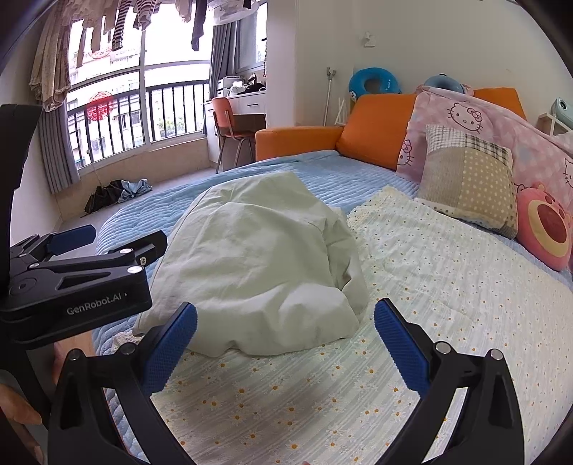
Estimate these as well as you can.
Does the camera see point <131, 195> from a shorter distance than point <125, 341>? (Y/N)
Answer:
N
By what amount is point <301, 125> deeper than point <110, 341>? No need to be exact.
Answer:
98 cm
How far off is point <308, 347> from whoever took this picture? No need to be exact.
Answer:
23 cm
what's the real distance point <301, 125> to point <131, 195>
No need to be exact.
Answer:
166 cm
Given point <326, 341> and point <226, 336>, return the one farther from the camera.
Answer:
Point <326, 341>
